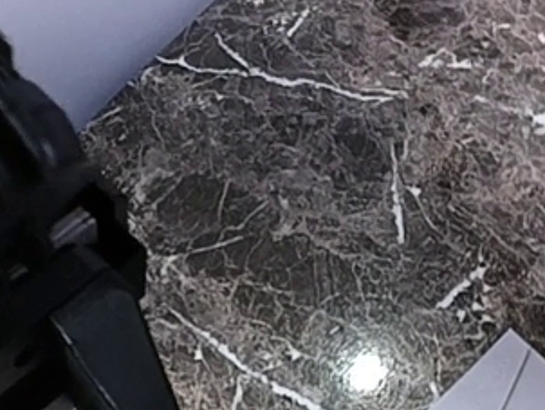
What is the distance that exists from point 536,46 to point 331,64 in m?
0.177

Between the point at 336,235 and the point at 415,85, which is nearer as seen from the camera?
the point at 336,235

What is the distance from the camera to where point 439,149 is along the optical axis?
437 mm

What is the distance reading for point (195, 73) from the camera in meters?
0.598

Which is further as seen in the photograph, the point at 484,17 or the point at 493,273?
the point at 484,17

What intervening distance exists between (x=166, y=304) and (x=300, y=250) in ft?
0.355

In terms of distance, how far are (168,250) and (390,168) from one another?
7.21 inches

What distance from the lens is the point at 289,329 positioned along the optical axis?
40.2 centimetres

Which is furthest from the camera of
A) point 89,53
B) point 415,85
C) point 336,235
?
point 89,53

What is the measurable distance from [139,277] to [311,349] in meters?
0.249

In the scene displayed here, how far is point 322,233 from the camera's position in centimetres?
43.6

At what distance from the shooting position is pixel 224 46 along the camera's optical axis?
607mm

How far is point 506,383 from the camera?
12.86 inches

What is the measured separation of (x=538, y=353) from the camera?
13.03 inches

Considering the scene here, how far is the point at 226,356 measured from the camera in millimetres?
409

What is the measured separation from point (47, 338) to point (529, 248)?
0.320 meters

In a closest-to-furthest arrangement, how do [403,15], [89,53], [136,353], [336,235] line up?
[136,353] < [336,235] < [403,15] < [89,53]

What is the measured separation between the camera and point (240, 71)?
573 mm

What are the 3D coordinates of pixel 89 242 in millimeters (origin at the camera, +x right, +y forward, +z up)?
(-45, 147, -9)

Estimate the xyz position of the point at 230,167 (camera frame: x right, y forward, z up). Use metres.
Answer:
(-0.035, 0.507, 0.031)

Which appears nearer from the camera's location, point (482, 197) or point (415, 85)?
point (482, 197)

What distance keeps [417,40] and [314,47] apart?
3.79 inches

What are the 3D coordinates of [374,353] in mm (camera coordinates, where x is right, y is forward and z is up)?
(64, 371, -90)
